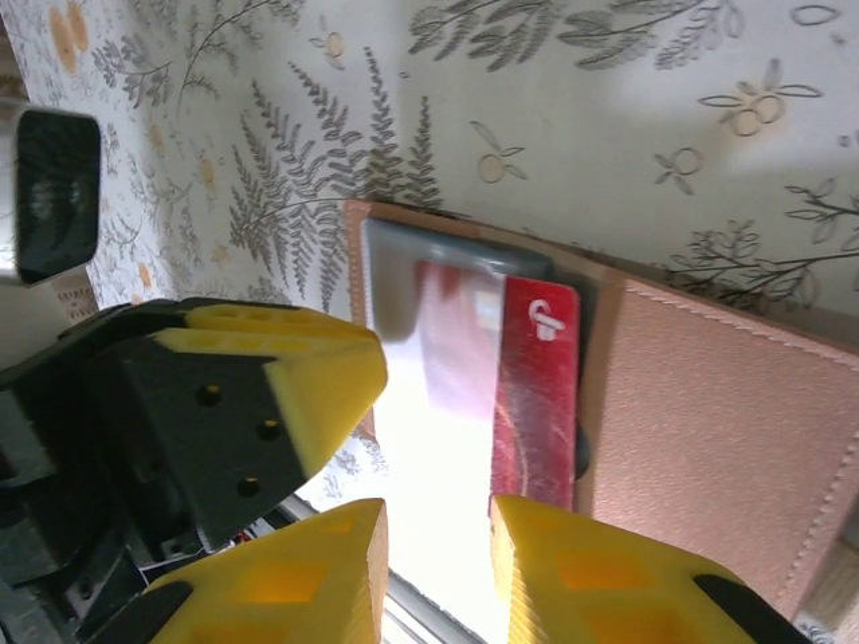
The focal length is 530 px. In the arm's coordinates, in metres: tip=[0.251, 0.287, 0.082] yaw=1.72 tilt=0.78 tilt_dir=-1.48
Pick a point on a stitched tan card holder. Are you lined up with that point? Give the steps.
Stitched tan card holder: at (720, 415)
Where the gripper would land if lowered vertically: (601, 395)
Offset right in the image ≈ 0.026 m
Offset up in the image ≈ 0.004 m
Image right, in the arm's axes = (cos(yaw), sin(yaw)) = (cos(1.72), sin(1.72)) = (-0.149, 0.989)
Image up, in the arm's axes = (-sin(yaw), cos(yaw)) = (-0.989, -0.149)
Move = offset right × image right + offset up × image up = 0.026 × (-0.149, 0.989) + 0.004 × (-0.989, -0.149) = (-0.008, 0.025) m
New position = tip + move = (0.251, 0.287) + (-0.008, 0.025) = (0.243, 0.312) m
Length of the move = √((-0.008)² + 0.025²) = 0.026 m
Lined up (within 0.02 m)? 0.026 ≥ 0.02, so no
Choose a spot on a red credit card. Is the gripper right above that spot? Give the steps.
Red credit card: at (538, 368)
Where the gripper would land if lowered vertically: (601, 395)
Offset right in the image ≈ -0.017 m
Offset up in the image ≈ 0.004 m
Image right, in the arm's axes = (cos(yaw), sin(yaw)) = (cos(1.72), sin(1.72)) = (-0.149, 0.989)
Image up, in the arm's axes = (-sin(yaw), cos(yaw)) = (-0.989, -0.149)
Move = offset right × image right + offset up × image up = -0.017 × (-0.149, 0.989) + 0.004 × (-0.989, -0.149) = (-0.001, -0.017) m
New position = tip + move = (0.251, 0.287) + (-0.001, -0.017) = (0.250, 0.270) m
Length of the move = √((-0.001)² + (-0.017)²) = 0.017 m
Lined up (within 0.02 m)? 0.017 < 0.02, so yes
